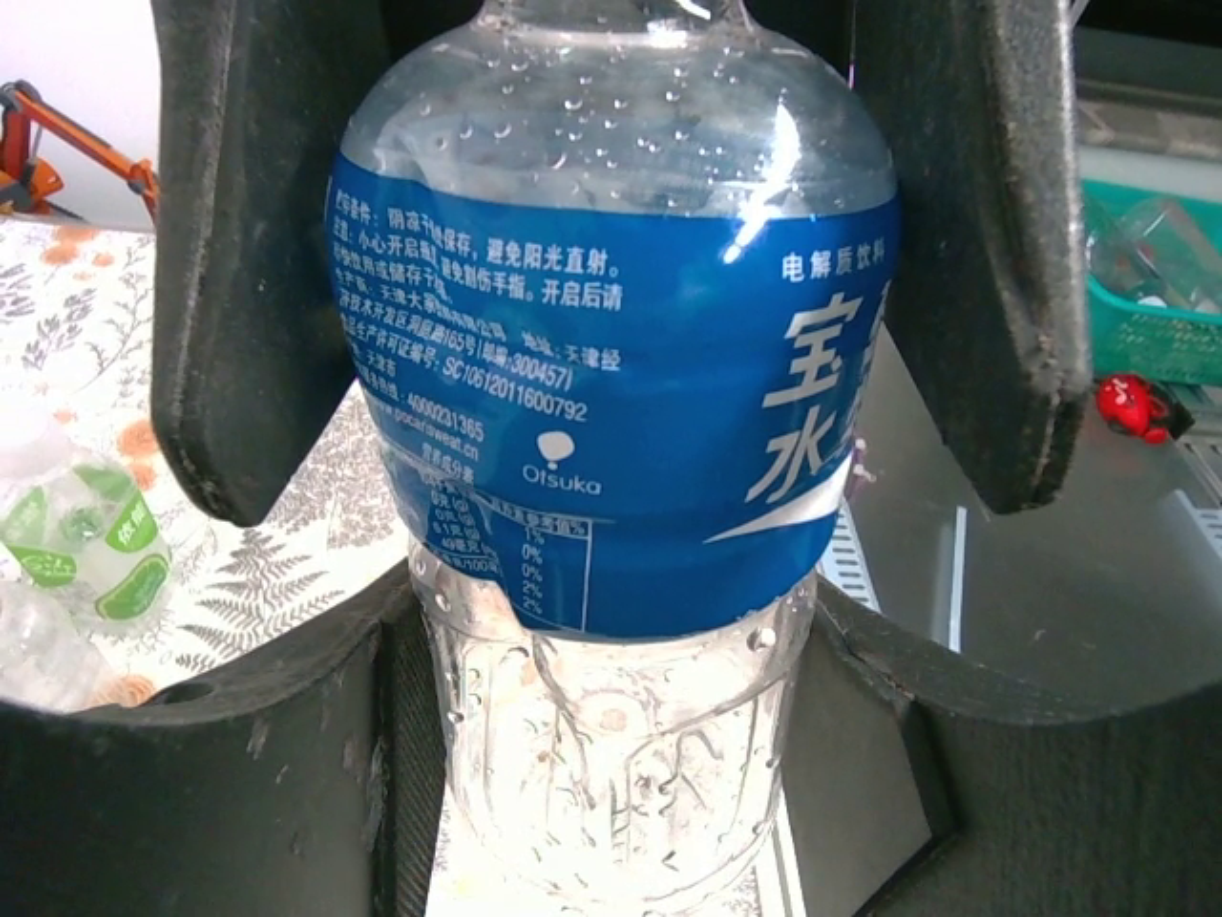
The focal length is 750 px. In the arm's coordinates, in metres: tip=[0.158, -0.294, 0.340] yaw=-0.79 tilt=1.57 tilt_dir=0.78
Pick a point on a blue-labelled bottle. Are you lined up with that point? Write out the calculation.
Blue-labelled bottle: at (611, 400)
Spot straight below the gripper: (539, 892)
Offset right in the image ≈ -0.008 m (measured in the arm's xy plane; from this camera angle, the point appears right of the landing spot)
Offset up in the image ≈ -0.035 m (measured in the arm's xy plane; from this camera angle, the point appears above the landing spot)
Image right, in the arm's axes = (cos(yaw), sin(yaw)) = (cos(-0.79), sin(-0.79)) = (0.704, -0.710)
Image up, in the arm's axes = (-sin(yaw), cos(yaw)) = (0.710, 0.704)
Move = offset right × image right + offset up × image up = -0.008 × (0.704, -0.710) + (-0.035) × (0.710, 0.704) = (-0.030, -0.019) m
Goal = tip + move = (0.158, -0.294) + (-0.030, -0.019) = (0.128, -0.313) m
Distance to move = √((-0.030)² + (-0.019)²) = 0.036 m
Lined up (within 0.02 m)? 0.036 ≥ 0.02, so no
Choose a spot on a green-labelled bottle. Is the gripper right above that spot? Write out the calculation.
Green-labelled bottle: at (84, 545)
Spot straight below the gripper: (539, 892)
Offset right in the image ≈ -0.255 m
Offset up in the image ≈ 0.133 m
Image right, in the arm's axes = (cos(yaw), sin(yaw)) = (cos(-0.79), sin(-0.79)) = (0.704, -0.710)
Image up, in the arm's axes = (-sin(yaw), cos(yaw)) = (0.710, 0.704)
Move = offset right × image right + offset up × image up = -0.255 × (0.704, -0.710) + 0.133 × (0.710, 0.704) = (-0.085, 0.275) m
Goal = tip + move = (0.158, -0.294) + (-0.085, 0.275) = (0.073, -0.019) m
Distance to move = √((-0.085)² + 0.275²) = 0.288 m
Lined up (within 0.02 m)? 0.288 ≥ 0.02, so no
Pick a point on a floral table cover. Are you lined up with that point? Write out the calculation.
Floral table cover: at (270, 574)
Spot straight below the gripper: (539, 892)
Offset right in the image ≈ -0.195 m
Offset up in the image ≈ 0.182 m
Image right, in the arm's axes = (cos(yaw), sin(yaw)) = (cos(-0.79), sin(-0.79)) = (0.704, -0.710)
Image up, in the arm's axes = (-sin(yaw), cos(yaw)) = (0.710, 0.704)
Move = offset right × image right + offset up × image up = -0.195 × (0.704, -0.710) + 0.182 × (0.710, 0.704) = (-0.008, 0.267) m
Goal = tip + move = (0.158, -0.294) + (-0.008, 0.267) = (0.150, -0.027) m
Distance to move = √((-0.008)² + 0.267²) = 0.267 m
Lined up (within 0.02 m)? 0.267 ≥ 0.02, so no
